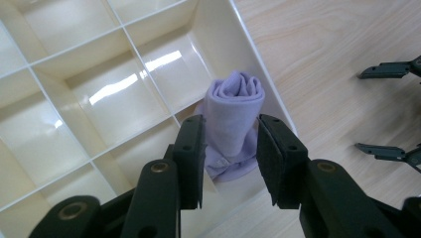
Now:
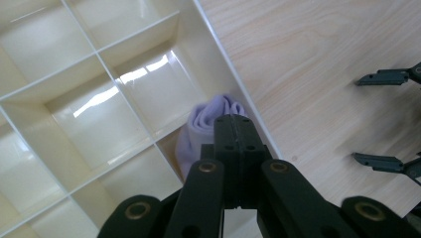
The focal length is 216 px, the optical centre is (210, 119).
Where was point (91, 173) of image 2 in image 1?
[107, 148]
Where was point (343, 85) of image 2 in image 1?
[346, 78]
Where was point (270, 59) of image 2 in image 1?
[279, 49]
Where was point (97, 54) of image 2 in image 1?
[124, 27]
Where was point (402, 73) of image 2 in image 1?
[403, 65]
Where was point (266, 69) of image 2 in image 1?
[275, 59]
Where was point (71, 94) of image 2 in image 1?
[91, 72]
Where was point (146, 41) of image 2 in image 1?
[166, 22]
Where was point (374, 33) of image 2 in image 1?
[376, 30]
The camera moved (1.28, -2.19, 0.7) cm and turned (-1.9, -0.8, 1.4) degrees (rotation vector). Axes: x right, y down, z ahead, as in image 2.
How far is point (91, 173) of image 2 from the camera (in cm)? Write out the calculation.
Same point in image 1: (107, 148)
Lens distortion: small
Without the rotation = (107, 148) rotated by (1.9, 0.8, -1.4) degrees = (112, 143)
Disparity in y = 143 - 173 = -30 px
Pixels from centre = 143 - 119 = 24 px
Depth = (focal length * move down - pixels from centre * move ahead) / disparity = (216 * (-2.19) - 24 * 0.7) / (-30) = (-473.04 - 16.8) / (-30) = -489.84 / (-30) = 16.3 cm
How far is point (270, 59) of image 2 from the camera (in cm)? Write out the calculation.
Same point in image 1: (279, 49)
Lens distortion: small
Without the rotation = (279, 49) rotated by (1.9, 0.8, -1.4) degrees = (281, 39)
Disparity in y = 39 - 59 = -20 px
Pixels from centre = 39 - 119 = -80 px
Depth = (focal length * move down - pixels from centre * move ahead) / disparity = (216 * (-2.19) - (-80) * 0.7) / (-20) = (-473.04 - (-56)) / (-20) = -417.04 / (-20) = 20.9 cm
